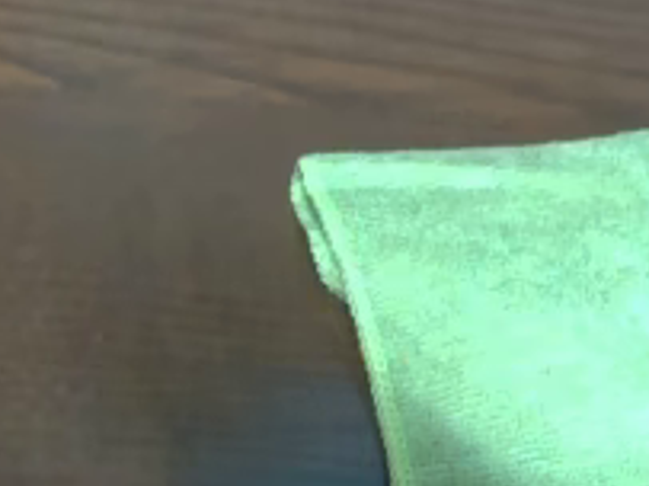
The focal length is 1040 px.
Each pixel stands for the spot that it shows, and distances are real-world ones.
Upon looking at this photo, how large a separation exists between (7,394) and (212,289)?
0.058m

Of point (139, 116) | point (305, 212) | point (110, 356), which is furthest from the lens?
point (139, 116)

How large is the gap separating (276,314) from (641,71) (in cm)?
15.8

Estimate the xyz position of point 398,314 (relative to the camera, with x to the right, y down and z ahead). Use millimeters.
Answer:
(17, 17, 257)

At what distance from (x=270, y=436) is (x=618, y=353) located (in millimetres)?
87

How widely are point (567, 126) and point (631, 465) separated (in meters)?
0.115

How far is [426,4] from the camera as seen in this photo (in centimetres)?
35.4

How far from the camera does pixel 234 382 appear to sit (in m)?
0.250

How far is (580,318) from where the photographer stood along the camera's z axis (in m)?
0.263

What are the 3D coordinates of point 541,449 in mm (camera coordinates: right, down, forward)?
(49, 47, 245)

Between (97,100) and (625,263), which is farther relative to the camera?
(97,100)

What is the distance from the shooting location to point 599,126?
0.327 meters

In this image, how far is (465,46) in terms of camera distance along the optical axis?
0.343m

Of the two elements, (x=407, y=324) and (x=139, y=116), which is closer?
(x=407, y=324)

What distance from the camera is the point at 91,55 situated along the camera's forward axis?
0.316m

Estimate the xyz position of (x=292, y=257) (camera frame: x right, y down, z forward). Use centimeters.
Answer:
(-0.9, 0.4, 27.7)

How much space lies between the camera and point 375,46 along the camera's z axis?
1.105ft

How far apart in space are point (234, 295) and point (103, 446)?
0.054m

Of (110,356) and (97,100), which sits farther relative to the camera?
(97,100)

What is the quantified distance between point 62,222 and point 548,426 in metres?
0.133

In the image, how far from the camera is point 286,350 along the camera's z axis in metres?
0.259

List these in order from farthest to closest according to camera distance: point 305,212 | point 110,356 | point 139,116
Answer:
point 139,116 > point 305,212 > point 110,356

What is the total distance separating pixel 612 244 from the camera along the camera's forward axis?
284 millimetres
